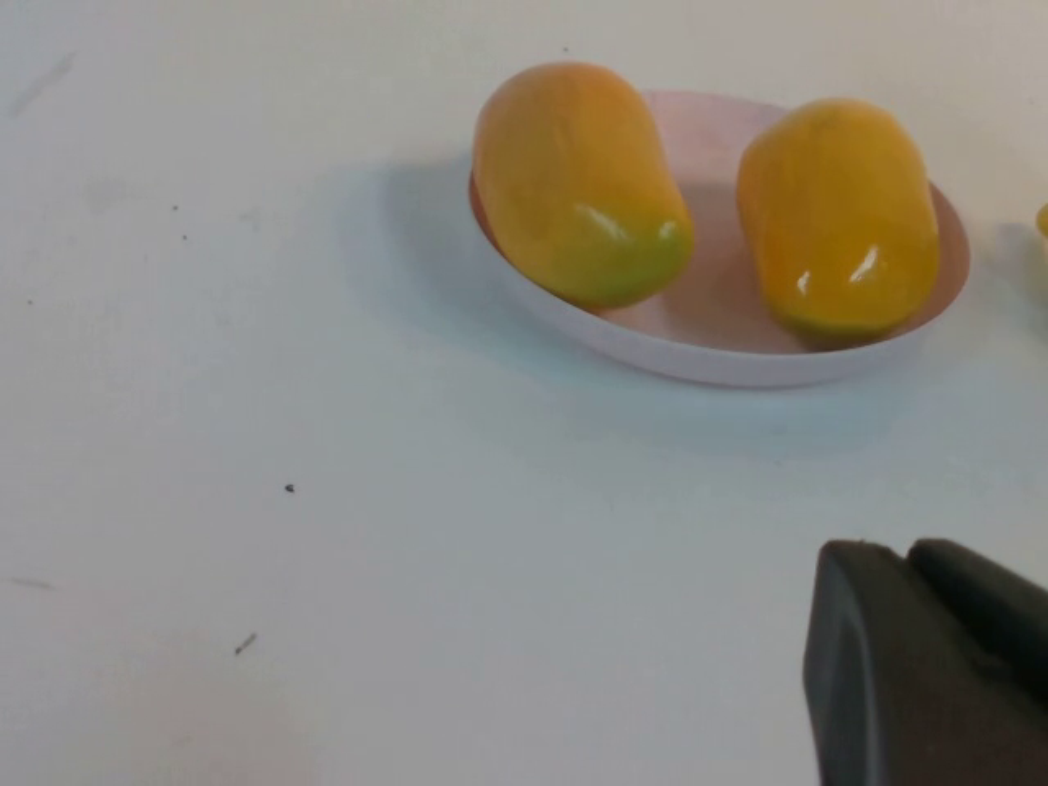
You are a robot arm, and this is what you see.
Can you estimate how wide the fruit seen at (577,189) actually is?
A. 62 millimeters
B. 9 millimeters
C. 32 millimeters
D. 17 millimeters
A.

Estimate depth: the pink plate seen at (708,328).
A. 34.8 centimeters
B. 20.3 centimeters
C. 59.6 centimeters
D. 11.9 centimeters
A.

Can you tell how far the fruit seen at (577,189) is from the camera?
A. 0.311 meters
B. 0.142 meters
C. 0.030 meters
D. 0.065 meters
A.

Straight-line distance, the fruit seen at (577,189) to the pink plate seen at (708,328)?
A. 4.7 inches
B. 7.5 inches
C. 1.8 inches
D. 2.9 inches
D.

